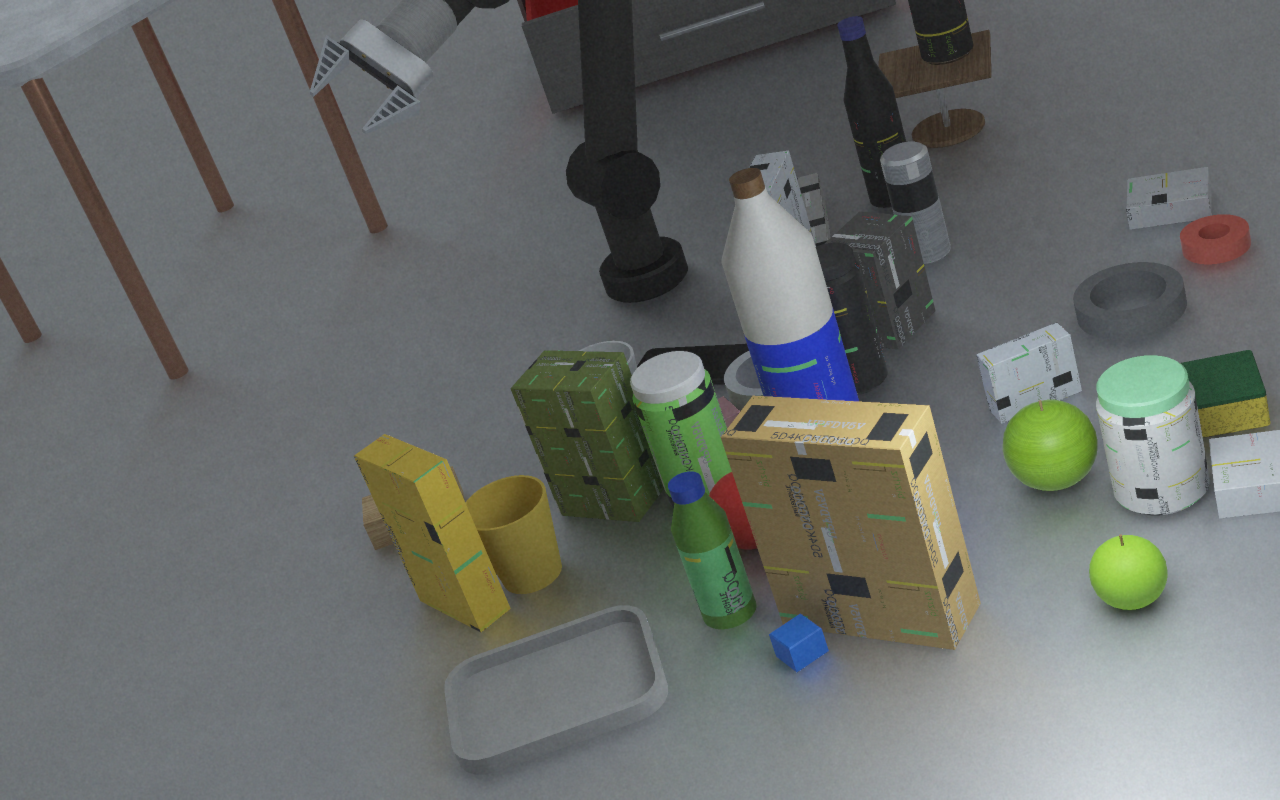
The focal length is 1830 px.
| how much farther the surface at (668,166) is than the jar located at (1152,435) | 98 cm |
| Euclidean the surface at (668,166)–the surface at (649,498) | 81 cm |
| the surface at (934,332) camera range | 195 cm |
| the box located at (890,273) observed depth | 191 cm |
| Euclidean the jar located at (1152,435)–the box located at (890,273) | 44 cm |
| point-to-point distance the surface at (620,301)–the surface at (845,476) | 80 cm |
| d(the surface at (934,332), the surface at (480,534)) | 55 cm |
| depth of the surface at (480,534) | 173 cm |
